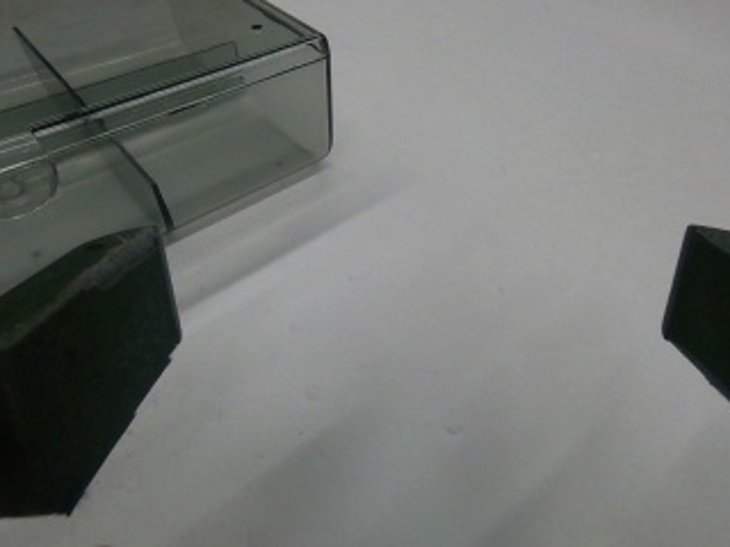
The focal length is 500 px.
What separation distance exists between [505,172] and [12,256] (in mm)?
155

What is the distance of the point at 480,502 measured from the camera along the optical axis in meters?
0.110

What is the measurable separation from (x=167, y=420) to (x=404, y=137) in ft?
0.439

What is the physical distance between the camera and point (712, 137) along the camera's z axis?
19.8 centimetres

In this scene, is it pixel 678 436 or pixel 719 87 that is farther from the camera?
pixel 719 87

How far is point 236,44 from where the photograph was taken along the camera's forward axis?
17.9cm

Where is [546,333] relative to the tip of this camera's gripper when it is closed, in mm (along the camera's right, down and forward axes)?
(40, 22, 30)

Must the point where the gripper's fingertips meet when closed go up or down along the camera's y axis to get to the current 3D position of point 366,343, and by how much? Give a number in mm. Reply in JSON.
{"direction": "down", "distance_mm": 24}

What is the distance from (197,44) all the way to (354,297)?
0.140 meters

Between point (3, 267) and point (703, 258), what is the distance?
0.154m

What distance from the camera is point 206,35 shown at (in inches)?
7.97

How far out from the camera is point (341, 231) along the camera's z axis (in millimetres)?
165

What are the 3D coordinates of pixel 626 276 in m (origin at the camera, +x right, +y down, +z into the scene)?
(0.082, 0.001, 0.150)

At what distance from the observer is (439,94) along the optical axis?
8.64 inches

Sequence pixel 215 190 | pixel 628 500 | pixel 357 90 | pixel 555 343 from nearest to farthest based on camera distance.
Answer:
pixel 628 500 → pixel 555 343 → pixel 215 190 → pixel 357 90

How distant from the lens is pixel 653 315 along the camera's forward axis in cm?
14.0

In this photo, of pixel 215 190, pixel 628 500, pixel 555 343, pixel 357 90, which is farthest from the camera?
pixel 357 90

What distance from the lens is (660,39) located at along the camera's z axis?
0.842ft

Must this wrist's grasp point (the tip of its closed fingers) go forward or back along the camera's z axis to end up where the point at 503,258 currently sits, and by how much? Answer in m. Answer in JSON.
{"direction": "forward", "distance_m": 0.049}

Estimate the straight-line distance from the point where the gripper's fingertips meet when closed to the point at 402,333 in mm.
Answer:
38

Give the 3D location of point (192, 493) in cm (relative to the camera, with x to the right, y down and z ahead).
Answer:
(-3.8, 4.9, 11.2)

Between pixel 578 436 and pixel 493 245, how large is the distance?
0.214 ft

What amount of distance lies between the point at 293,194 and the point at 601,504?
5.17 inches

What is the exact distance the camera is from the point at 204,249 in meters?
0.160

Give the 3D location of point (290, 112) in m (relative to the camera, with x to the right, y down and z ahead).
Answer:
(-0.023, -0.050, 0.156)

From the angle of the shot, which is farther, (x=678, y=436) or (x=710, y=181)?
(x=710, y=181)
